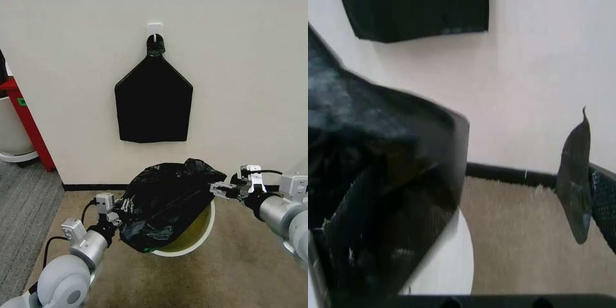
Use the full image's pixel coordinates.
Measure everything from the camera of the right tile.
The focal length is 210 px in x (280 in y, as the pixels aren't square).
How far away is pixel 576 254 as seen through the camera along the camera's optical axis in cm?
55.8

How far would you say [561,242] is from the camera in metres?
0.58

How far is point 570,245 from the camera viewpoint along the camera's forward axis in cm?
57.3

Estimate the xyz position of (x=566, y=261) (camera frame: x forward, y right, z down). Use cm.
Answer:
(55.3, 27.4, 21.2)

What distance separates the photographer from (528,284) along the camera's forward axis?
53.8cm

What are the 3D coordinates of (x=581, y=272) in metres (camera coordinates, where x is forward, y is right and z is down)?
(0.536, 0.304, 0.226)

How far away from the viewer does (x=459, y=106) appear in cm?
56.3

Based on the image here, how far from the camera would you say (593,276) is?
52.8cm

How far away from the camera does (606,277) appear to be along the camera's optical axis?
522mm

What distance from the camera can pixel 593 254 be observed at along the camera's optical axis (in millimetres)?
552

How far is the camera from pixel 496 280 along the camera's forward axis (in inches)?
21.77
